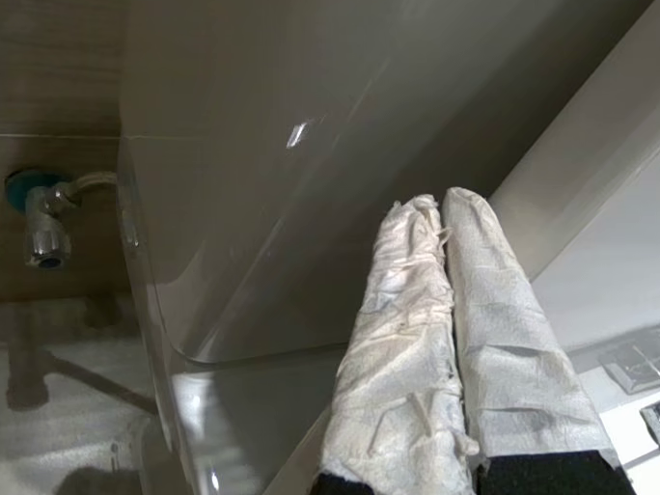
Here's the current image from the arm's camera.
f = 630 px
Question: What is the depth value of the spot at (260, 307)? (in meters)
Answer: 0.233 m from the camera.

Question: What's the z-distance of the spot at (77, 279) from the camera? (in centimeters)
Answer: It's about 67.7 cm away.

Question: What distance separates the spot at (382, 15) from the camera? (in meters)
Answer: Maybe 0.139 m.

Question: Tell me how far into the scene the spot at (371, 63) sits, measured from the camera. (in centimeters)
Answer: I'd estimate 14.7 cm.

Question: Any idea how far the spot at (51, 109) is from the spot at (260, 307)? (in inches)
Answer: Roughly 12.9 in.

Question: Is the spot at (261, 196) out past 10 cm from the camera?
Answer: yes

